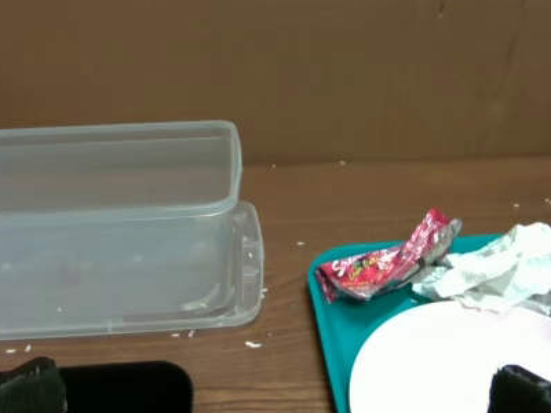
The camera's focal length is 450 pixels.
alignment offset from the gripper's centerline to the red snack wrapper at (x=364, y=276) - right: 70 mm, down: 125 mm
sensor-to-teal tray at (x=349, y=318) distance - 347 mm
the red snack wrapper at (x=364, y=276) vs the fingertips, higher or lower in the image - higher
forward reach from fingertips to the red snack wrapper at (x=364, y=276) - 238 mm
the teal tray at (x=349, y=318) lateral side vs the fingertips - right
